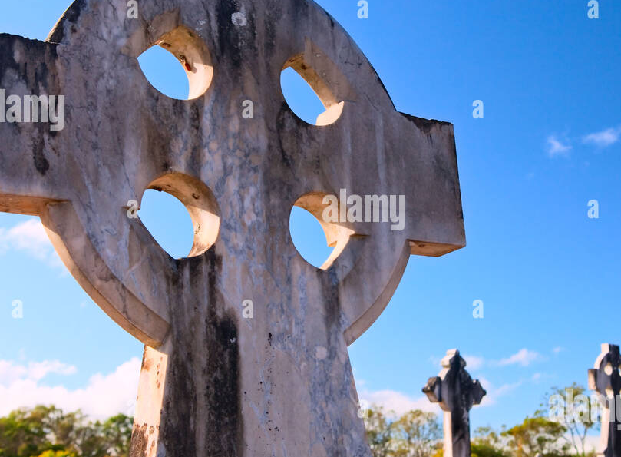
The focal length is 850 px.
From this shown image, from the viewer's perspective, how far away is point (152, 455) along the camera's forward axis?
354cm

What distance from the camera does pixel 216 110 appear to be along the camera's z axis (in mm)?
4107

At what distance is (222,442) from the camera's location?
12.1ft

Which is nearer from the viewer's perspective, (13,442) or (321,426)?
(321,426)

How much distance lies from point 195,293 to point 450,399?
6.26 meters

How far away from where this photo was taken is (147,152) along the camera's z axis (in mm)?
3839

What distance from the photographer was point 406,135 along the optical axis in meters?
4.83

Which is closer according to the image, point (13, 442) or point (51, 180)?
point (51, 180)

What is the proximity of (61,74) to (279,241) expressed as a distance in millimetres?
1230

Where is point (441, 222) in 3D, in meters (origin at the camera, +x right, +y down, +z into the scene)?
(0.75, -0.03, 4.82)

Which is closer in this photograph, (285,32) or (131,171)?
(131,171)

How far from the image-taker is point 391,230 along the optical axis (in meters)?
4.58

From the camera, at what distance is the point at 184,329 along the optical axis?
373 cm

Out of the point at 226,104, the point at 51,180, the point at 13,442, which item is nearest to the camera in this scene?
the point at 51,180

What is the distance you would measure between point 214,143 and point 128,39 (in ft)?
1.96

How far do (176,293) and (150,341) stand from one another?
9.1 inches

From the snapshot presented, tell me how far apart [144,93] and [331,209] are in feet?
3.77

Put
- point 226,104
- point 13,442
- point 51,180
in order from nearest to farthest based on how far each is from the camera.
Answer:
point 51,180
point 226,104
point 13,442

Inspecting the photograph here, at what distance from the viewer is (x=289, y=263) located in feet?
13.5

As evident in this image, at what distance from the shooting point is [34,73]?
11.8 ft

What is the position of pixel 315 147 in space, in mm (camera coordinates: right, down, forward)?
(25, -415, 4419)

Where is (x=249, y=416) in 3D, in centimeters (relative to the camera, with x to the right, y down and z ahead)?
(-27, 83, 379)

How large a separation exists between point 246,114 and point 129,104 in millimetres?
603
